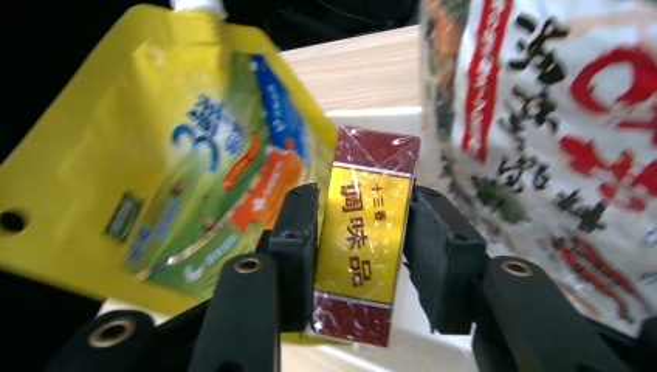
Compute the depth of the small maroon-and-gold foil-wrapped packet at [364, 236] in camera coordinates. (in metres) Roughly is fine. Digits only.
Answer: 0.09
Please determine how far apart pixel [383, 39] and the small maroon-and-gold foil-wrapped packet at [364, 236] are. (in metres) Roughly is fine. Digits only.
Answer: 0.33
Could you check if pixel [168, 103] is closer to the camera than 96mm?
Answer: no
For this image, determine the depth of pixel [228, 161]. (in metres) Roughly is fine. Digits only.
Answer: 0.15
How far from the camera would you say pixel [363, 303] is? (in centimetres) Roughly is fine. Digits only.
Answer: 9
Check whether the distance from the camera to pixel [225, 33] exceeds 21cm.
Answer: no
